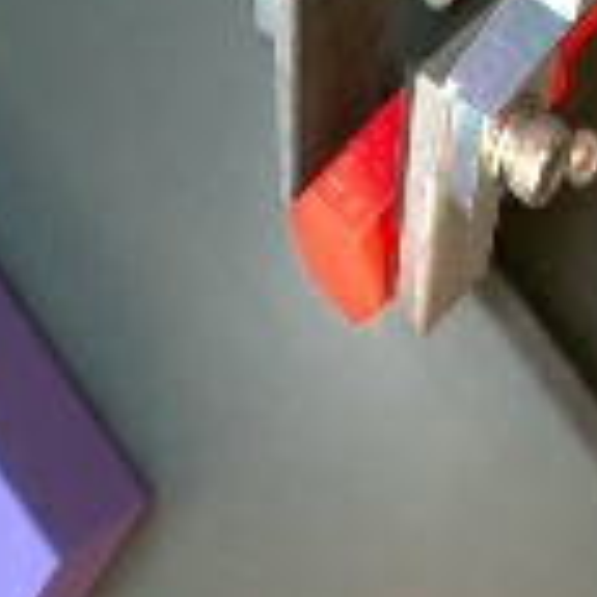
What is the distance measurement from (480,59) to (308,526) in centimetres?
15.8

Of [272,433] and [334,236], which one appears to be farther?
[272,433]

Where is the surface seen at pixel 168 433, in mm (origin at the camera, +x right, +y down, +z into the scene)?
(-42, 34, 267)

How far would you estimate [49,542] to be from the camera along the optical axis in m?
0.223

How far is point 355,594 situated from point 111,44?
0.151 metres

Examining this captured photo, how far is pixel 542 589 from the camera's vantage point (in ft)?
0.748

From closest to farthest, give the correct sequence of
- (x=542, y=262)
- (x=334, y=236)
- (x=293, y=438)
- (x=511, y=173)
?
(x=511, y=173) → (x=334, y=236) → (x=542, y=262) → (x=293, y=438)

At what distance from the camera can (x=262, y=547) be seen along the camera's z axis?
0.258m

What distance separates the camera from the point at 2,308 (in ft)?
0.892

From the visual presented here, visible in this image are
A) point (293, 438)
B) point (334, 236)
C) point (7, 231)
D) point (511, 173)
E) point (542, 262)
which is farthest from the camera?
point (7, 231)

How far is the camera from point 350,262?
150 mm

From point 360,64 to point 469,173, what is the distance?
0.040 metres

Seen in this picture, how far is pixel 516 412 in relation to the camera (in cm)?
22.7

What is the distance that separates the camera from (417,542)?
0.788 ft

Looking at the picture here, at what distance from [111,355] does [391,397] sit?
9.6 centimetres

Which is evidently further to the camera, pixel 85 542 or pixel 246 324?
pixel 246 324

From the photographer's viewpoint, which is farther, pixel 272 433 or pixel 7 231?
pixel 7 231

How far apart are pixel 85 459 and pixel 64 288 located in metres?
0.047

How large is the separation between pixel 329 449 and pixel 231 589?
5.1 centimetres

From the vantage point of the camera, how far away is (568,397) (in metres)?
0.176

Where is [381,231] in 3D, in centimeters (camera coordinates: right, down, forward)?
(1.5, -0.9, 14.8)

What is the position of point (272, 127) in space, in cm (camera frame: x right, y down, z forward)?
(-0.7, -3.8, 24.7)

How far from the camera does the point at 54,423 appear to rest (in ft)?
0.839
